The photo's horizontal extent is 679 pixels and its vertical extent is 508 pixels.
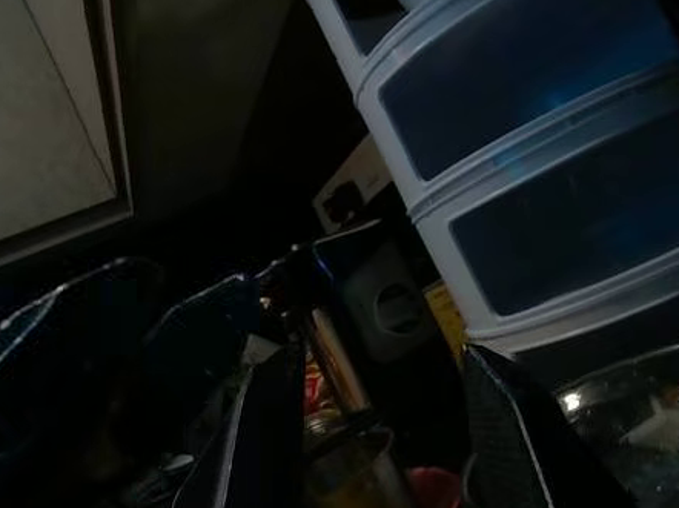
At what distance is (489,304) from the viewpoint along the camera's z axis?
0.433 m

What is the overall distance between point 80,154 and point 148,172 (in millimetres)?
171

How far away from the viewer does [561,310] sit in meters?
0.392

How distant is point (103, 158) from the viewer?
105.5 centimetres

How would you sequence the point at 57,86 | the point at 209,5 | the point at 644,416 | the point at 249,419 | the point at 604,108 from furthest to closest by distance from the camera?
the point at 57,86 → the point at 209,5 → the point at 604,108 → the point at 644,416 → the point at 249,419

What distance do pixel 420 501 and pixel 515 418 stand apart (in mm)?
393

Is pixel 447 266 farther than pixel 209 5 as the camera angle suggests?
No

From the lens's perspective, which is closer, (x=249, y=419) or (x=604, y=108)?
(x=249, y=419)

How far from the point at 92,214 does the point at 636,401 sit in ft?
3.711

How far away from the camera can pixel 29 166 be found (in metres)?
1.098

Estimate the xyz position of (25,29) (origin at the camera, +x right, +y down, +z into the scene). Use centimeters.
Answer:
(-44.7, -31.8, 88.0)

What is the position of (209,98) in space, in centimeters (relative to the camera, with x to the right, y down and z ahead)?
(-18.2, -21.8, 87.2)

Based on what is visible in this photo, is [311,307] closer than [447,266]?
No

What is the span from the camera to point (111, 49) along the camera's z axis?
2.265 ft

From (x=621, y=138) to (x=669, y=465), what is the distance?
22.0cm

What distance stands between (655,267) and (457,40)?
0.199 metres

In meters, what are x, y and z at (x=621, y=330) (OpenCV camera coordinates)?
(0.168, 0.046, 0.369)

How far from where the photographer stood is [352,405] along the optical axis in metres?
0.744

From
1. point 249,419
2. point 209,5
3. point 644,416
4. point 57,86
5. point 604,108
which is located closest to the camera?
point 249,419

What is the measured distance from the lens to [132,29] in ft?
2.170

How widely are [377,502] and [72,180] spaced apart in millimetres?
971

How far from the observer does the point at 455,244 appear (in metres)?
0.445

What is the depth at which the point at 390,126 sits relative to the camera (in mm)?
470
